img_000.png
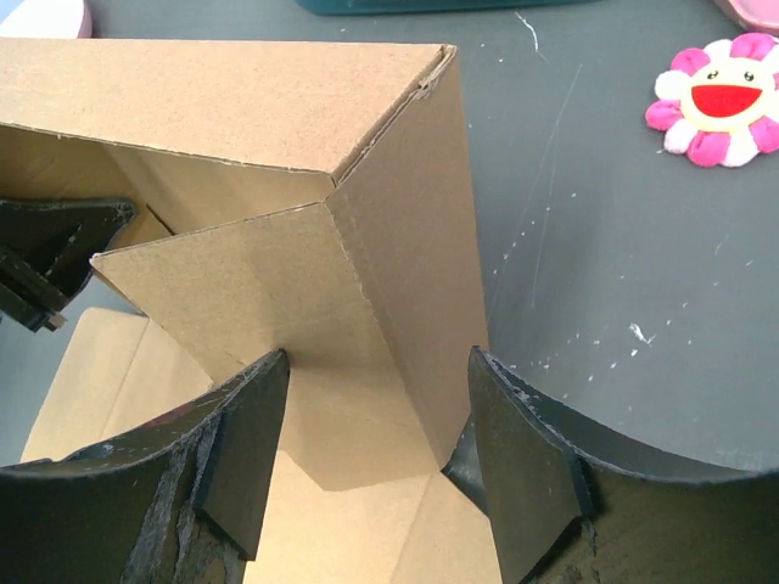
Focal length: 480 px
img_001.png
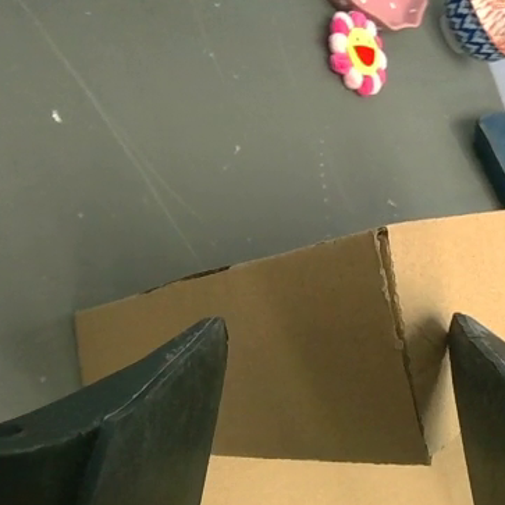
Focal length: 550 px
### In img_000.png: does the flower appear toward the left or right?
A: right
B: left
A

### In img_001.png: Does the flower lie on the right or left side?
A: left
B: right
B

